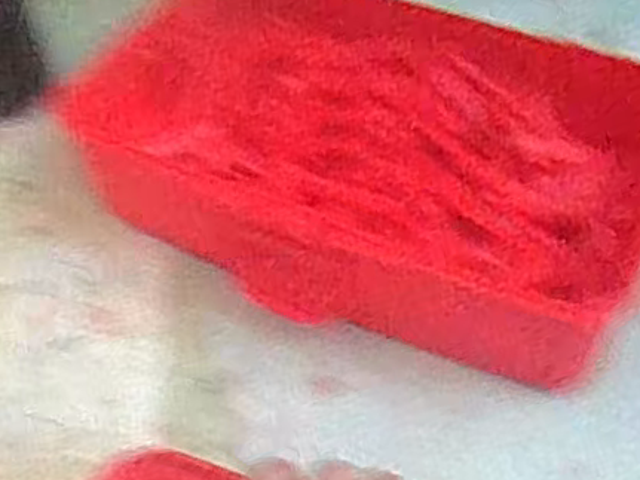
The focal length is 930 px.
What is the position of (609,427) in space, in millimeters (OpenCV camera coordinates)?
(156, 101, 494)

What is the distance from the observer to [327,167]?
58.0 cm

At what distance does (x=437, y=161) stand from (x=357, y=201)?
5.8 cm

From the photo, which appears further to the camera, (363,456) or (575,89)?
(575,89)

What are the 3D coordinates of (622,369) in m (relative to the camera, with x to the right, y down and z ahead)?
(0.169, 0.072, 0.511)

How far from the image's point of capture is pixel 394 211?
567 mm

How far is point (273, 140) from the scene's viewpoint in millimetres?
584

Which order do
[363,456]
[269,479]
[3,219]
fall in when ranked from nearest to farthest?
[269,479]
[363,456]
[3,219]

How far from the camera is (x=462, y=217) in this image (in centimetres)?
56.2

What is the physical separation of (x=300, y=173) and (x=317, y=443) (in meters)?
0.17

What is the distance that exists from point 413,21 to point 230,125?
14.3 cm

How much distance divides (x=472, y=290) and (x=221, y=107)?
0.20 meters

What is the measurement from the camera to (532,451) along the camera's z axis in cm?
49.4

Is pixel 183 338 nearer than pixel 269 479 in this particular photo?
No

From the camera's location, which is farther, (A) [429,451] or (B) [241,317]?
(B) [241,317]

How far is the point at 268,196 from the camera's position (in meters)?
0.57

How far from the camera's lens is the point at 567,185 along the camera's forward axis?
0.56 metres

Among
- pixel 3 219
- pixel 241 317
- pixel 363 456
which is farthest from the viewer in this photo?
pixel 3 219

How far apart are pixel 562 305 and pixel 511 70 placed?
16.3 centimetres

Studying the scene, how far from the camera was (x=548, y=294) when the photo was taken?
0.53m

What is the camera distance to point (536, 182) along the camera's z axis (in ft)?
1.85

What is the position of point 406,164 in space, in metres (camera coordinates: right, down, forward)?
(0.054, -0.047, 0.581)

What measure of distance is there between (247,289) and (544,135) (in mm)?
206
